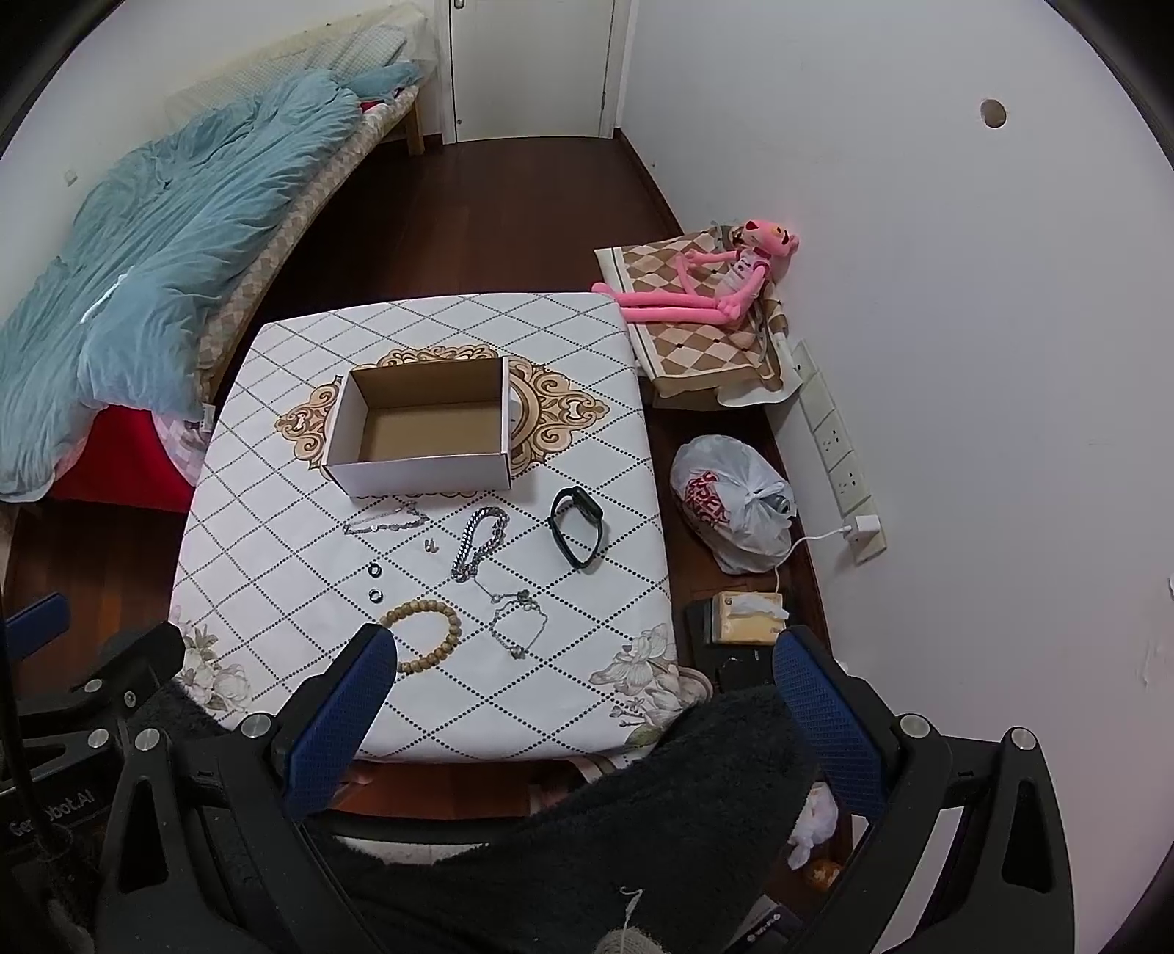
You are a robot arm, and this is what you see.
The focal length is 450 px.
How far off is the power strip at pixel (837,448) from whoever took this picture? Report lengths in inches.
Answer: The power strip at pixel (837,448) sits about 28.7 in away.
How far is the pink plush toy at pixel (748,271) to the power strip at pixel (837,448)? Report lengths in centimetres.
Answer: Somewhere around 40.6 cm.
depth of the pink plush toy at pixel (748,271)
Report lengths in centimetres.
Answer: It's about 80.9 cm away.
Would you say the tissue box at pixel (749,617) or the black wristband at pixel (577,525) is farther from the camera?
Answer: The tissue box lies farther out.
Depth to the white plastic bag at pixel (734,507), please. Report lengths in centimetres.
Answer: Approximately 76.6 cm.
